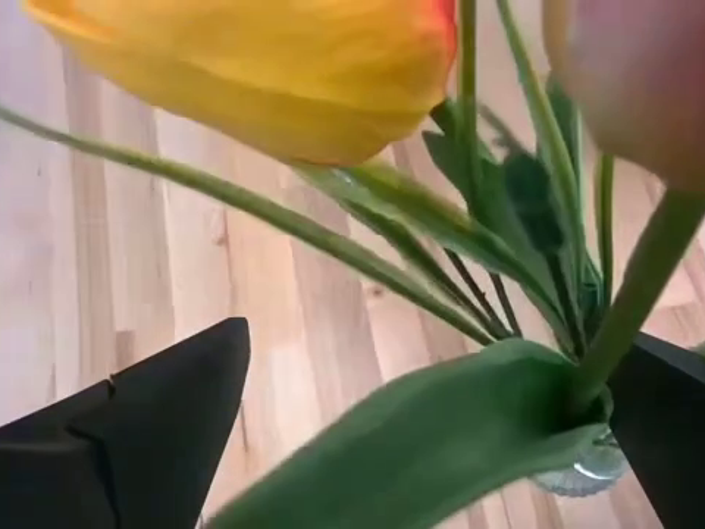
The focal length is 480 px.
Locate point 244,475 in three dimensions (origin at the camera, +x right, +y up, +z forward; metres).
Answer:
(-0.069, -0.135, 0.313)

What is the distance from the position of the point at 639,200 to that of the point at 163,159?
0.354m

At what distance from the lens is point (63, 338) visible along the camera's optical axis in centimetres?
35.4

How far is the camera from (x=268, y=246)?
1.148ft

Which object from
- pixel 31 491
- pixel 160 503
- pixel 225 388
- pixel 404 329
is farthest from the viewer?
pixel 404 329

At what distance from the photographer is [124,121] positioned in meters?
0.394

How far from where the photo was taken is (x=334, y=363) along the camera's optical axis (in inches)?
12.69

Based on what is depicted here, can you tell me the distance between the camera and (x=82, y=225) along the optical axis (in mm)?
374

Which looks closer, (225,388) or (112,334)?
(225,388)

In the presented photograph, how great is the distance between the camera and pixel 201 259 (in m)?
0.354

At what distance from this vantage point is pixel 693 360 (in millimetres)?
76

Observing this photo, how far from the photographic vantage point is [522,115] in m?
0.349

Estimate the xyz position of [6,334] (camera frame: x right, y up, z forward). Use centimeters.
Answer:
(-24.9, -5.0, 36.0)

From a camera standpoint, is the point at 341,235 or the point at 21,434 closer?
the point at 21,434

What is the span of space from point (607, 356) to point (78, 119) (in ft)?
1.423

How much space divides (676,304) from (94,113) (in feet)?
1.507

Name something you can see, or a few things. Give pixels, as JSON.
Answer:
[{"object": "stems", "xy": [461, 319]}]

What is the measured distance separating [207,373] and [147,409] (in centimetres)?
1.8
